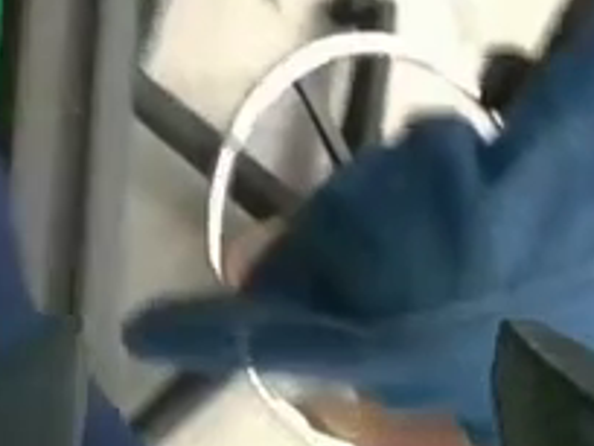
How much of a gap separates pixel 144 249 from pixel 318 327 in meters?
0.617

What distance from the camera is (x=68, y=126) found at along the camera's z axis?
0.149m

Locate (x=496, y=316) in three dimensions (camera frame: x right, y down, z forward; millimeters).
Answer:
(82, 39, 414)

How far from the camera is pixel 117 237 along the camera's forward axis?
153 millimetres

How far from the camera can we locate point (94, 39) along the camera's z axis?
154 mm

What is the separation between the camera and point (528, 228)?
0.410 meters

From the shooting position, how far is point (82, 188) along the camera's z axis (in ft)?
0.490

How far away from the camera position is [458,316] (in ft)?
1.349

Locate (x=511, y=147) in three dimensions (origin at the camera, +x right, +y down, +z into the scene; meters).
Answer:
(0.089, -0.032, 0.414)

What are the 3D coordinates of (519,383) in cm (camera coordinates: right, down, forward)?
(2.2, 1.6, 9.9)

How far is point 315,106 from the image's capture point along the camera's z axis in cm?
109.3

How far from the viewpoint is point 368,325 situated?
426 millimetres

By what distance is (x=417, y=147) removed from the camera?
1.412ft

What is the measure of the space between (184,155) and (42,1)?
883 mm
